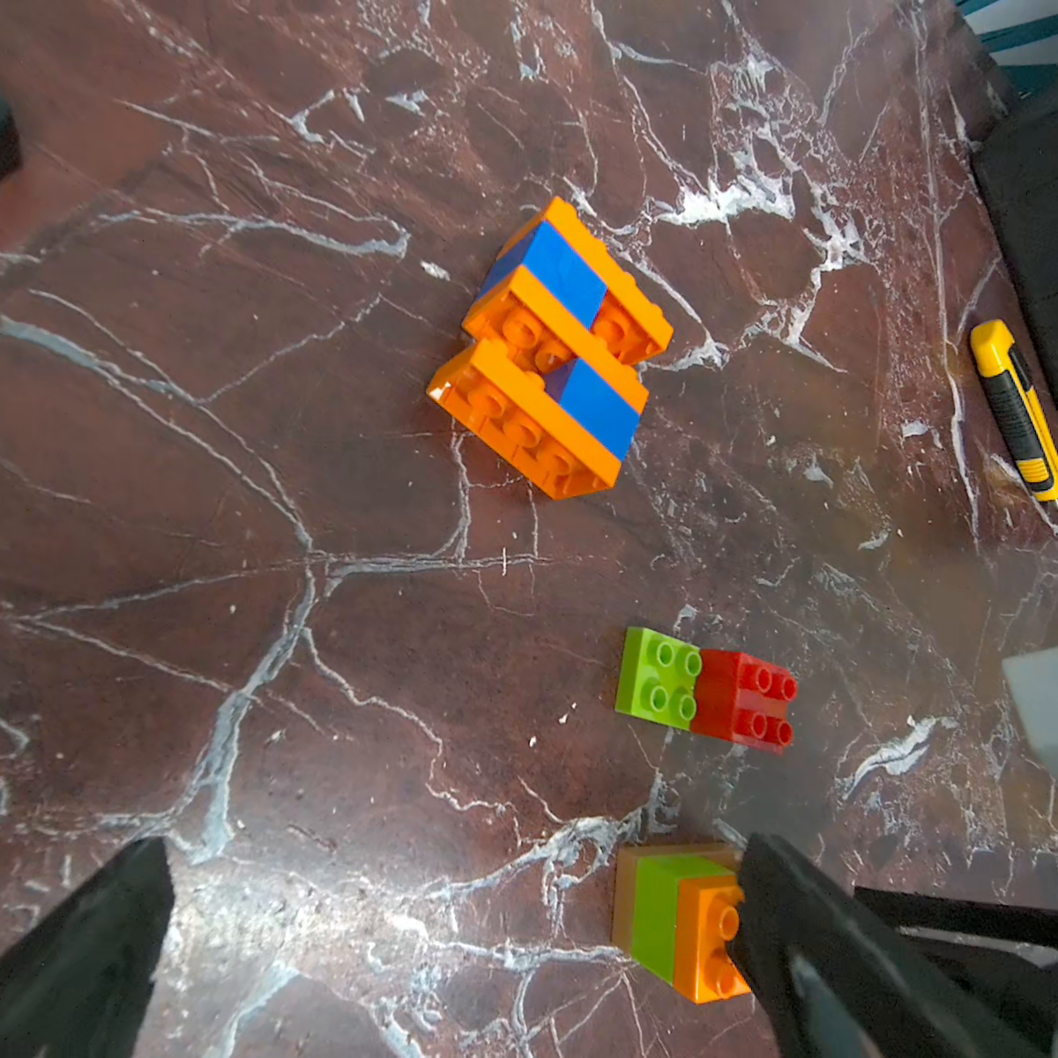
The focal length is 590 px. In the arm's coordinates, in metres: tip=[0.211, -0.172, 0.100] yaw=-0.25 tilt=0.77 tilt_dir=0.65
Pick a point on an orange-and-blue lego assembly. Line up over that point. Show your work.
Orange-and-blue lego assembly: at (554, 359)
Where the gripper would land: (291, 744)
Offset right in the picture ~ 0.080 m
Offset up in the picture ~ 0.115 m
Picture right, in the arm's axes = (cos(yaw), sin(yaw)) = (cos(-0.25), sin(-0.25)) = (0.969, -0.247)
Picture up, in the arm's axes = (-sin(yaw), cos(yaw)) = (0.247, 0.969)
Move = offset right * picture right + offset up * picture up = 0.080 * (0.969, -0.247) + 0.115 * (0.247, 0.969) = (0.106, 0.092) m
Target = tip + move = (0.211, -0.172) + (0.106, 0.092) = (0.317, -0.080) m
Length of the move = sqrt(0.106**2 + 0.092**2) = 0.140 m
Lined up before moving (within 0.02 m)? 0.140 >= 0.02, so no
